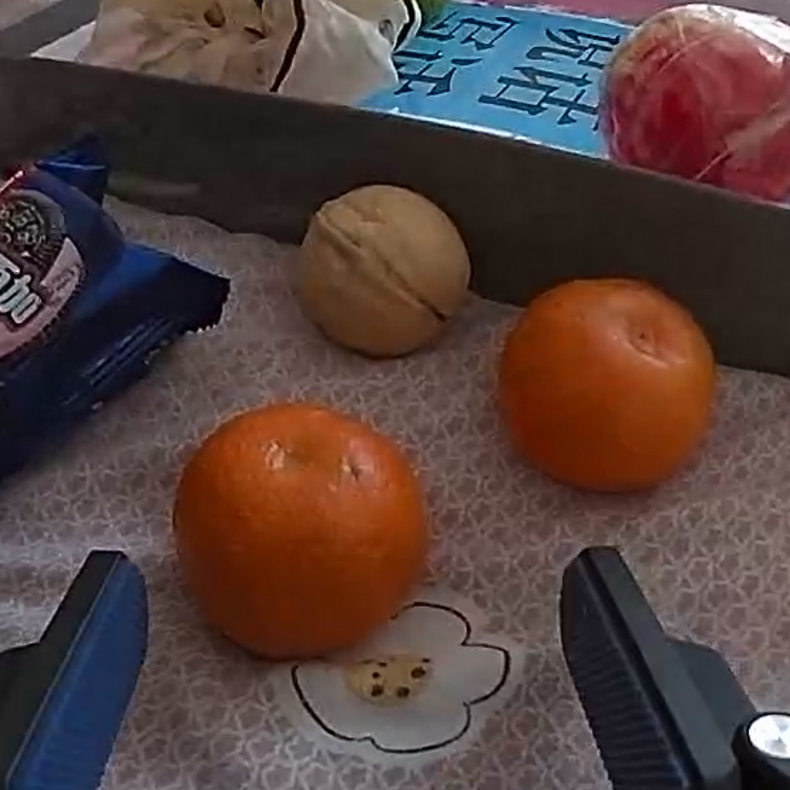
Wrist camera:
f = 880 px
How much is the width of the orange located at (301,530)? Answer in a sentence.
From the image, the width of the orange located at (301,530) is estimated at 3.8 cm.
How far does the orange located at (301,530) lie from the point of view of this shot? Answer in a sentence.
Relative to the camera, the orange located at (301,530) sits at a depth of 12.0 cm.
